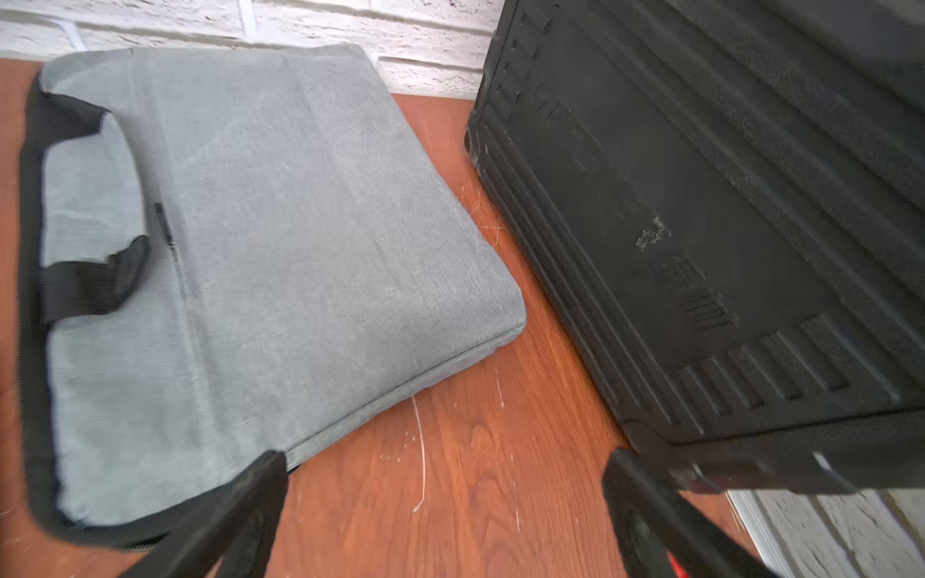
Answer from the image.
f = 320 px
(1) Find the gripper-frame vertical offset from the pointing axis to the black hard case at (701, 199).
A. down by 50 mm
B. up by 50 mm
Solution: B
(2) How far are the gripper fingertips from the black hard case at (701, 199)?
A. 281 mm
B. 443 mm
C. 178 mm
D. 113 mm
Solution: C
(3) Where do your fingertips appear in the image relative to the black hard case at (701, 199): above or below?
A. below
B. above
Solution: A
